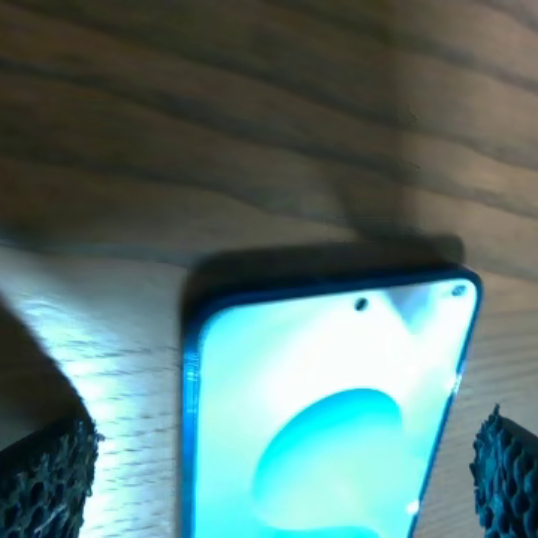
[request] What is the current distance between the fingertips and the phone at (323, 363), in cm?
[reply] around 2 centimetres
